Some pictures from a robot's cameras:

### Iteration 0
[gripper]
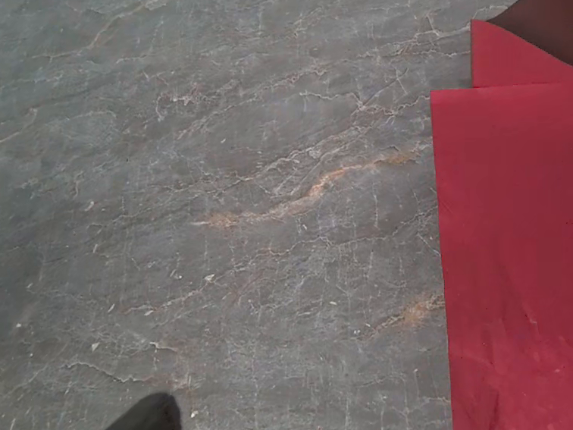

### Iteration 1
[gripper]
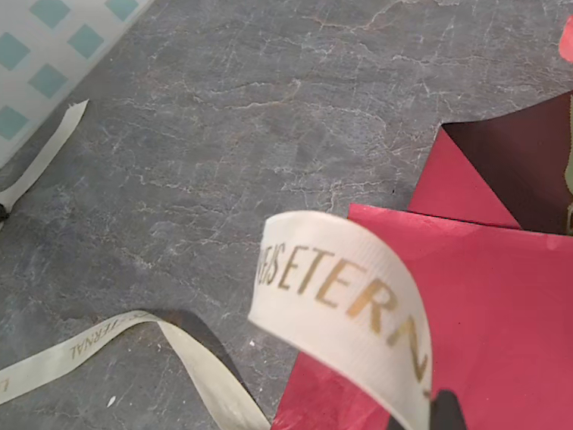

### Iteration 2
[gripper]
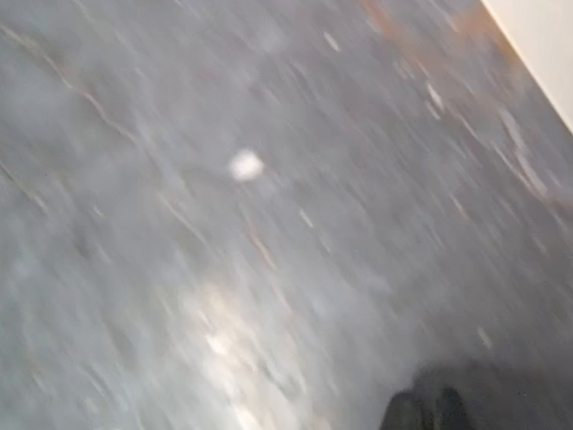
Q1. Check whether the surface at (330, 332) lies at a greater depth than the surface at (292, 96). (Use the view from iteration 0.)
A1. no

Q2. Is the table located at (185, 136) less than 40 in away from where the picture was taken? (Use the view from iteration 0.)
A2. yes

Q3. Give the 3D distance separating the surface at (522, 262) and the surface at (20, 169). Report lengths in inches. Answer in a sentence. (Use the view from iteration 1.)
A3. The distance of the surface at (522, 262) from the surface at (20, 169) is about 20.2 in.

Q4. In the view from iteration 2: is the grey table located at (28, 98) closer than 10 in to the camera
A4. yes

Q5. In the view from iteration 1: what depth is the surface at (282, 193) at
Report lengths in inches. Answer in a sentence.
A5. The surface at (282, 193) appears at a camera distance of 16.2 in.

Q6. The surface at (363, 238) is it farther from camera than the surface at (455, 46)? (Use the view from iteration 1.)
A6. no

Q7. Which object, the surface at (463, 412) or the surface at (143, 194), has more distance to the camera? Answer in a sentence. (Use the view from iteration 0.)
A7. Comparing how far the surface at (463, 412) and the surface at (143, 194) are from the camera, the farther is the surface at (143, 194).

